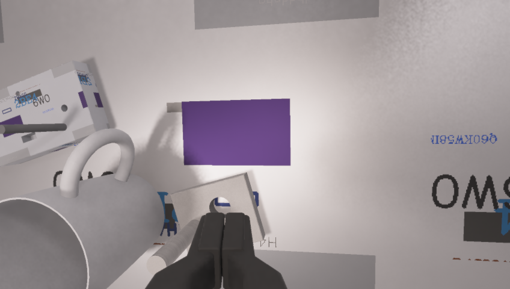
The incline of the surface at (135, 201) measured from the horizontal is 87 deg.
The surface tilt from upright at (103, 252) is 1 deg.
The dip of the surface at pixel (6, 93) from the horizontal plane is 0 deg.
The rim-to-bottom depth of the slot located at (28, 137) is 0.01 m.
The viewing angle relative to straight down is 10 deg.
